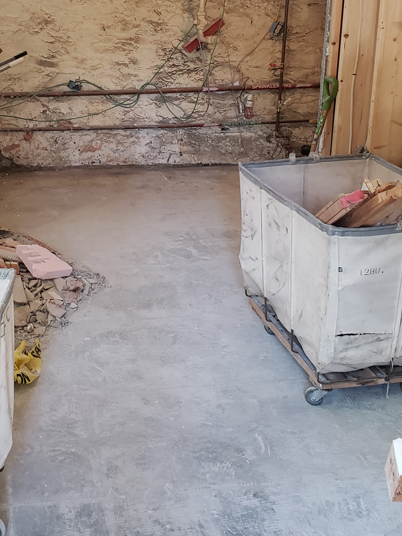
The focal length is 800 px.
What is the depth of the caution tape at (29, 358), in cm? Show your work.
Endpoints: (23, 340), (23, 384)
Physical span ≈ 19.7 cm
Apparent span = 384 − 340 = 44 px
Distance from the camera = focal length × physical span / apparent span = 800 × 19.7 / 44 = 358.2 cm
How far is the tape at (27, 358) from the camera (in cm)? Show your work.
Endpoints: (23, 340), (23, 384)
Physical span ≈ 19.6 cm
Apparent span = 384 − 340 = 44 px
Distance from the camera = focal length × physical span / apparent span = 800 × 19.6 / 44 = 356.4 cm
